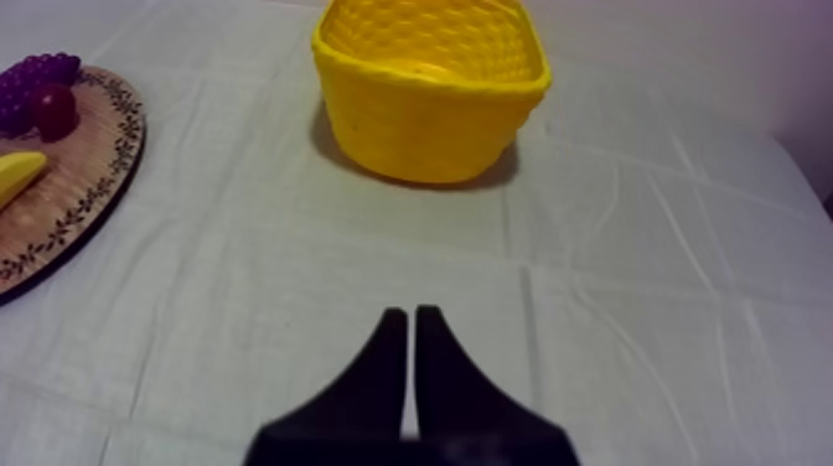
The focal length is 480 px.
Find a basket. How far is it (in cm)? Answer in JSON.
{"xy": [427, 86], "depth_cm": 29.9}
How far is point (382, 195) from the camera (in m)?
0.371
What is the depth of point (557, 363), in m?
0.304
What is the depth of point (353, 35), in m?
0.446
